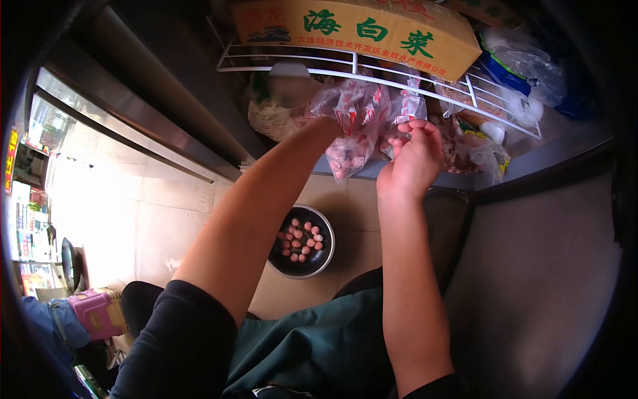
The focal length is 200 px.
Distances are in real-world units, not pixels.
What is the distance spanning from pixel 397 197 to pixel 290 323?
1.113 ft

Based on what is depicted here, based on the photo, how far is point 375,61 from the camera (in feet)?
1.411

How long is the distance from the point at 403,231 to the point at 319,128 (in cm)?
21.4

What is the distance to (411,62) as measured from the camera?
0.767ft

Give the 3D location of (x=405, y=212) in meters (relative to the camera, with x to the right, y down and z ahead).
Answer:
(0.103, 0.018, 0.220)

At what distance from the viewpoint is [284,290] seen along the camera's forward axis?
2.097 ft

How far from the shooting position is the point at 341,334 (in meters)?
0.278

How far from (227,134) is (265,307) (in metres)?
0.599

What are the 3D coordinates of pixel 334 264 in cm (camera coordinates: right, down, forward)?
(6.5, 23.7, 68.8)

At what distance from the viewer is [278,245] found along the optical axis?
68.0 centimetres

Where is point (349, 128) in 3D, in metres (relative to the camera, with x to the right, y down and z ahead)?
(0.066, -0.133, 0.381)

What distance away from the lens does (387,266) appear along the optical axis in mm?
242

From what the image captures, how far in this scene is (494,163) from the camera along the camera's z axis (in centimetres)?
32.0

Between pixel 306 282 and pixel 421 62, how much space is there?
68.8cm

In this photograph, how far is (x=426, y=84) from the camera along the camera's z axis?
0.477 metres

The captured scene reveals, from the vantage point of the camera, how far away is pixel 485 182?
1.351ft

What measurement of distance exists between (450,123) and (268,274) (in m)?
0.730
